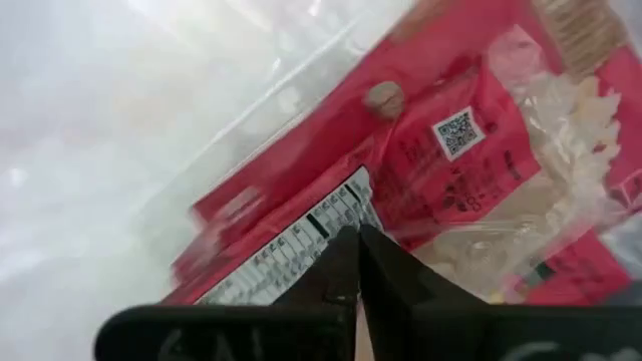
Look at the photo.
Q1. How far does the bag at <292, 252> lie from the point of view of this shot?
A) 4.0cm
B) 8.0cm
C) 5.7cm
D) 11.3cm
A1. D

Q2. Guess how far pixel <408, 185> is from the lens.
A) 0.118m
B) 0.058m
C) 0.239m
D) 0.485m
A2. A

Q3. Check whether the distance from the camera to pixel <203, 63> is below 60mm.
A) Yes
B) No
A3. B

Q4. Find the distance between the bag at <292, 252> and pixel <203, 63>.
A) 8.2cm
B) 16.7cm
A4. A

